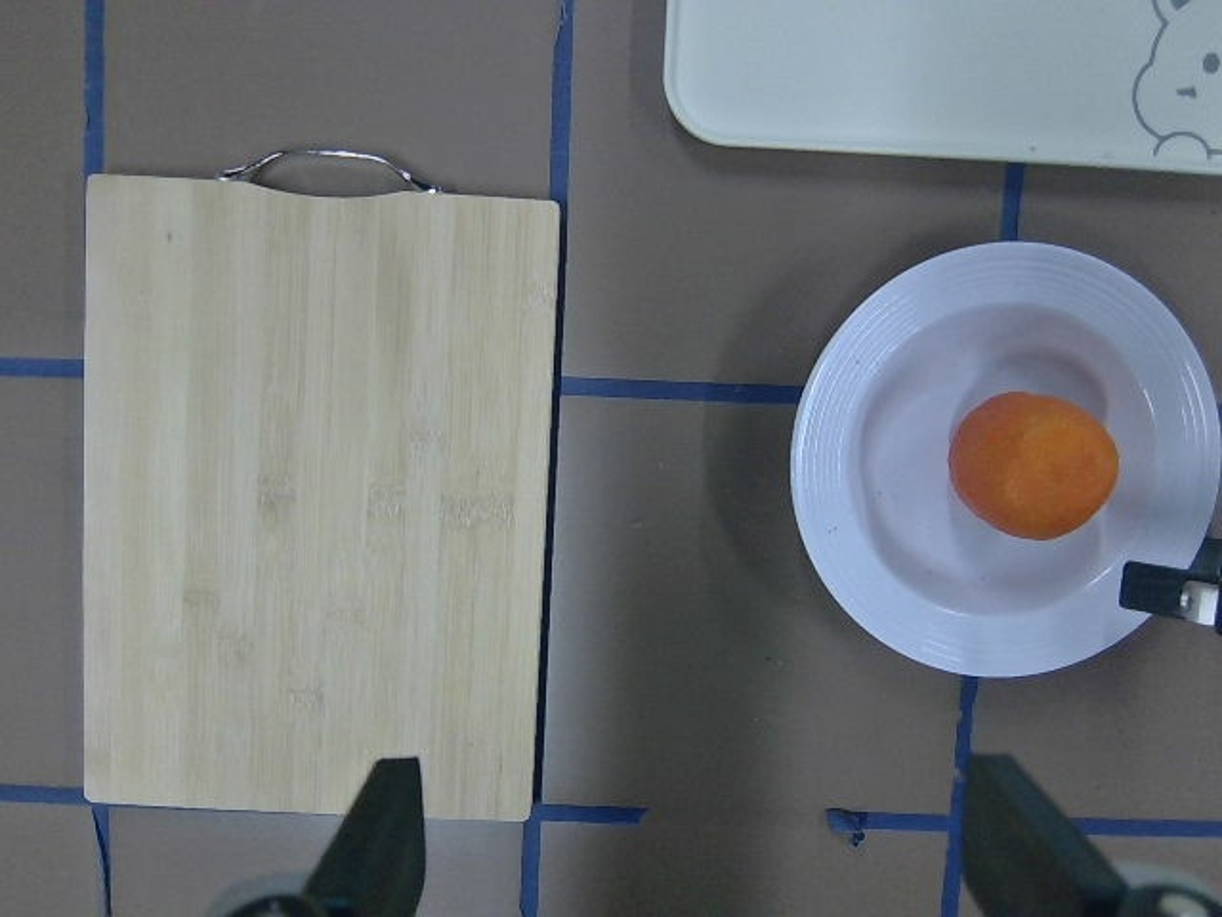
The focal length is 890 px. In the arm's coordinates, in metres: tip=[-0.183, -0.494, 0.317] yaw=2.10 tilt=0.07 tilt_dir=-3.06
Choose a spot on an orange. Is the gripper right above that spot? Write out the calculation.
Orange: at (1033, 459)
Spot straight below the gripper: (626, 539)
Error right in the picture ≈ 0.187 m
Error up in the picture ≈ 0.042 m
Picture right, in the arm's axes = (cos(yaw), sin(yaw)) = (cos(2.10), sin(2.10)) = (-0.505, 0.863)
Picture up, in the arm's axes = (-sin(yaw), cos(yaw)) = (-0.863, -0.505)
Move = error right × picture right + error up × picture up = 0.187 × (-0.505, 0.863) + 0.042 × (-0.863, -0.505) = (-0.131, 0.140) m
Goal = tip + move = (-0.183, -0.494) + (-0.131, 0.140) = (-0.314, -0.354) m
Length of the move = √((-0.131)² + 0.140²) = 0.192 m
Lined up (within 0.02 m)? 0.192 ≥ 0.02, so no
